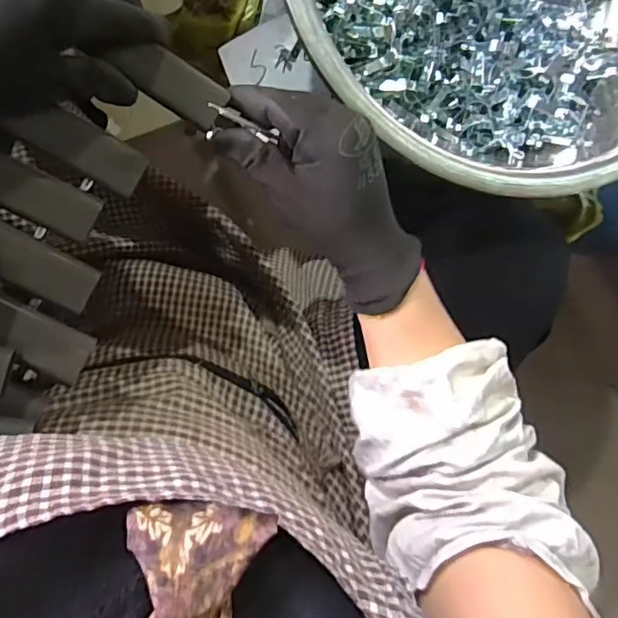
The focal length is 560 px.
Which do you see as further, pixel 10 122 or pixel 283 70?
pixel 283 70

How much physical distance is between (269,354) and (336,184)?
219mm

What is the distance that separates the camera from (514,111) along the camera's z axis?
0.460 m

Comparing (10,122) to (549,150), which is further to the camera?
(549,150)

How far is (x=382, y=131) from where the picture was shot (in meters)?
0.386

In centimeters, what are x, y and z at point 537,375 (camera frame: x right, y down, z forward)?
(54.5, 13.3, 146.4)

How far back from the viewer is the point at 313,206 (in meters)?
0.315

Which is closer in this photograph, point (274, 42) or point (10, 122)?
point (10, 122)

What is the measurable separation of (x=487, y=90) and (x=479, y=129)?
0.109 feet

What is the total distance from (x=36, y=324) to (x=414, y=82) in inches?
13.26

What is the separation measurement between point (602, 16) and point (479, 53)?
14.9cm

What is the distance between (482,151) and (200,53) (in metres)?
0.256

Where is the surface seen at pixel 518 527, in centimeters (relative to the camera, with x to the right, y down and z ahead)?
(11.3, 11.2, 35.1)

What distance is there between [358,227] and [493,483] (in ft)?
0.551

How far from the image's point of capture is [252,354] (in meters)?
0.492

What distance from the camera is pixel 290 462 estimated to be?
1.393 feet

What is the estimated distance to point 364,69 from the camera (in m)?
0.427

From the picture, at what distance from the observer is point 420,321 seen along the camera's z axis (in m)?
0.353

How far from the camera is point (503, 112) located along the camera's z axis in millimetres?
459

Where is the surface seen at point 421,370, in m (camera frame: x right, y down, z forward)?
(0.064, 0.030, 0.350)

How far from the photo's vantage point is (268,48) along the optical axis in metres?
0.444
